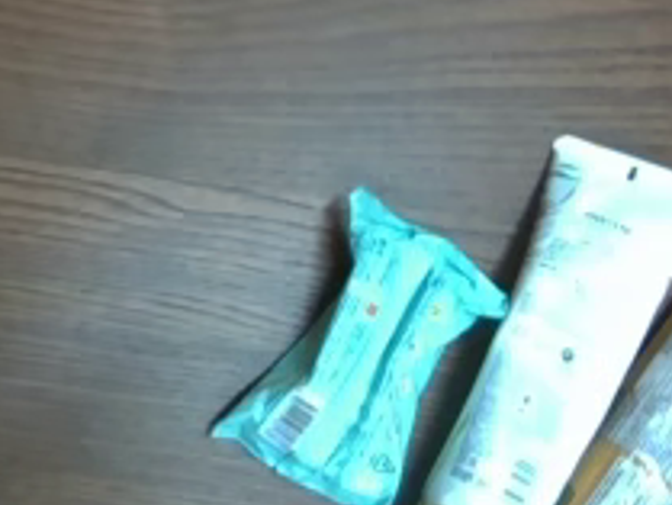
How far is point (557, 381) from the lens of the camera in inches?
18.36

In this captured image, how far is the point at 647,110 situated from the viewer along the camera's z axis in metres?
0.529

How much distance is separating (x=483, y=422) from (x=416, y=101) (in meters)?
0.152

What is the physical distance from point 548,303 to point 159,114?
192 millimetres

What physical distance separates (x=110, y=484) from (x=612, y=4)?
0.331 meters

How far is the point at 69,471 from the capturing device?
0.447m

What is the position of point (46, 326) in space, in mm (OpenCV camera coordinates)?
(-128, 33, 450)

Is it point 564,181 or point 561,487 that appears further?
point 564,181

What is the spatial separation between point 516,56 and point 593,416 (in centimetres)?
17.2

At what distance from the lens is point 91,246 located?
458mm

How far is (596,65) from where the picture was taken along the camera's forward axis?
52.5 cm

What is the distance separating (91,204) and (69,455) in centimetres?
11.1

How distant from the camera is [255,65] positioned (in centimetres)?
48.4

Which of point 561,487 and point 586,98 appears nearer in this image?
point 561,487

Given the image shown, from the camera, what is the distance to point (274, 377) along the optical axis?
0.456m

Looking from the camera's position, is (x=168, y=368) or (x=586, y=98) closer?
(x=168, y=368)

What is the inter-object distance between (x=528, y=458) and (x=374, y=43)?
20.0cm

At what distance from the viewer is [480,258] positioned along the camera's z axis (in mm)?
501

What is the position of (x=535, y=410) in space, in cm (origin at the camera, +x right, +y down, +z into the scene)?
(8.2, 6.6, 46.1)

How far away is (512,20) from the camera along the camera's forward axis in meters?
0.517

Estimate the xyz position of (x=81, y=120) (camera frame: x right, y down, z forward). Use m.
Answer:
(-0.116, -0.060, 0.462)
